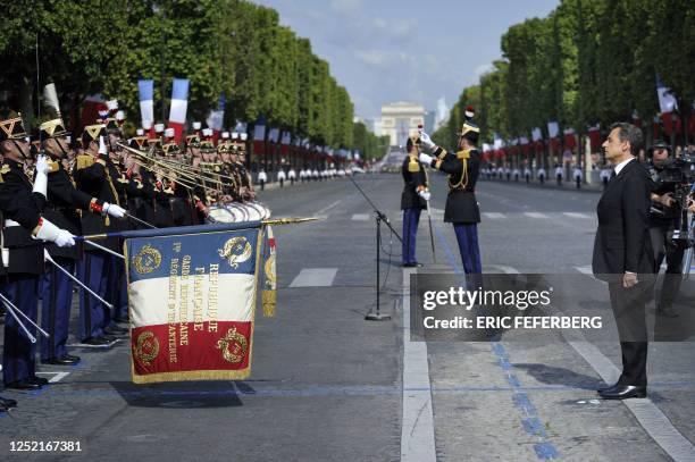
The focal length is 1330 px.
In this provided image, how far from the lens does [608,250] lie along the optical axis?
9281mm

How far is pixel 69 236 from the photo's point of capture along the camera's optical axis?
9.58m

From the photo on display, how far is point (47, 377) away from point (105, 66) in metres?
28.3

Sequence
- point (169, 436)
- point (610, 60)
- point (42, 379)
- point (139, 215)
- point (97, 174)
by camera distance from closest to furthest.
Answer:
point (169, 436)
point (42, 379)
point (97, 174)
point (139, 215)
point (610, 60)

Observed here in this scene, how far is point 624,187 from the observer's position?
918 centimetres

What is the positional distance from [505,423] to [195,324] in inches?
86.2

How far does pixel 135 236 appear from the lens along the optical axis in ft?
29.9

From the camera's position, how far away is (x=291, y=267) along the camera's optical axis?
67.6 ft

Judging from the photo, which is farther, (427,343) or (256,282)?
(427,343)

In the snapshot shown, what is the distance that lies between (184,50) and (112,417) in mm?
48017

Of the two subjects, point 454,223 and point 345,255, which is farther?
point 345,255

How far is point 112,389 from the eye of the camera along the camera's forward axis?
9.76 m

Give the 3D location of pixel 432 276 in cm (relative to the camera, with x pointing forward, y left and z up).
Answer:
(1856, -118, -64)

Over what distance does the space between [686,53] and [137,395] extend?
4569cm

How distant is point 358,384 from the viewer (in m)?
9.85

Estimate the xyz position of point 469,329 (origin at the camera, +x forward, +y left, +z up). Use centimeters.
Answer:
(1272, -117, -95)

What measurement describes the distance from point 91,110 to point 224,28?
85.2 ft

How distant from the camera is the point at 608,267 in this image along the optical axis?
30.4 feet

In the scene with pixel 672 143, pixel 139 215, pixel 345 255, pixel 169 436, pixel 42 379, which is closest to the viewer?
pixel 169 436

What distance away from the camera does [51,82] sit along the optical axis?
35.6m

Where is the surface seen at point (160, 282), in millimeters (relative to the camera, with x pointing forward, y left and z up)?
(8984, 1265, -346)

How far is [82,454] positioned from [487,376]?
11.9ft

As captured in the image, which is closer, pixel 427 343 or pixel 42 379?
pixel 42 379
